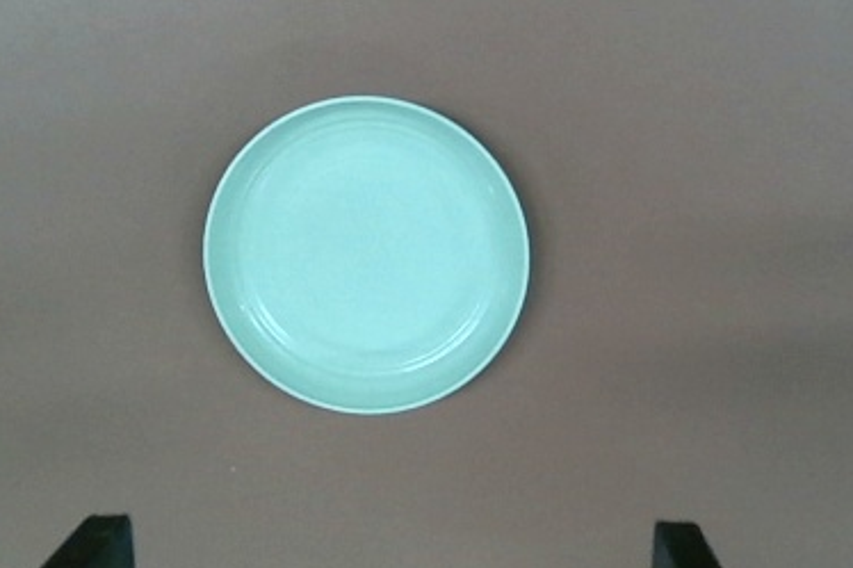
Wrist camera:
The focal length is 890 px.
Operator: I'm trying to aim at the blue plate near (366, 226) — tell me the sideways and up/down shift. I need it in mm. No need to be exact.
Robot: 44 to the left; 10 up
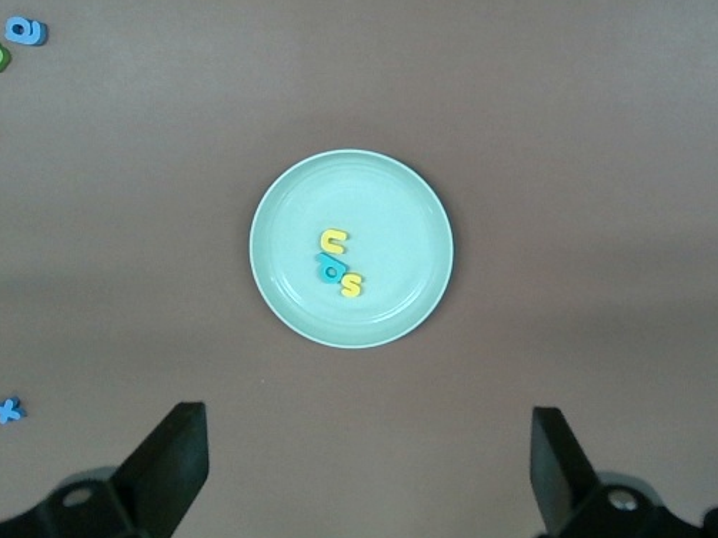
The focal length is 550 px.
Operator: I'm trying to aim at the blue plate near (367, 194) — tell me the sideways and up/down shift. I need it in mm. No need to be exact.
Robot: 28 to the left; 37 up
